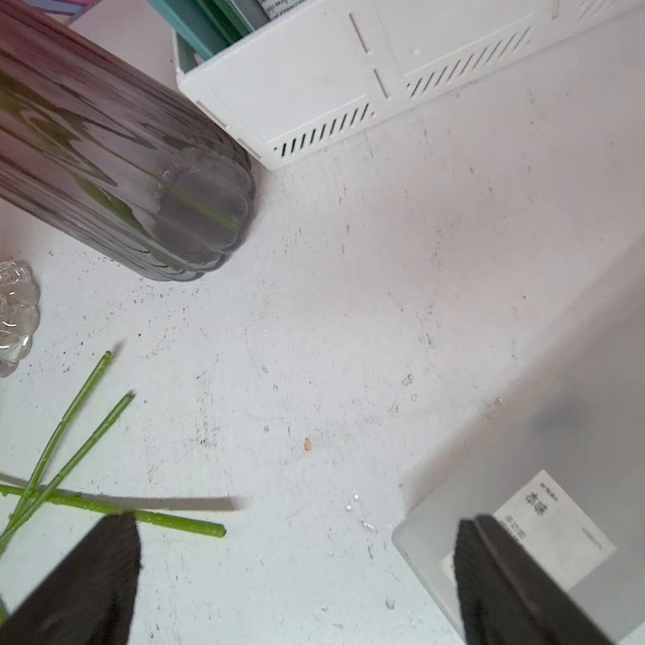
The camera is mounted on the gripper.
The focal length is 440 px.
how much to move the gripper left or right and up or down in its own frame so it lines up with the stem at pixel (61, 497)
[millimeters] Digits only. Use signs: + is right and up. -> (-172, -171)
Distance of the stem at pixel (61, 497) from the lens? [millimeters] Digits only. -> 308
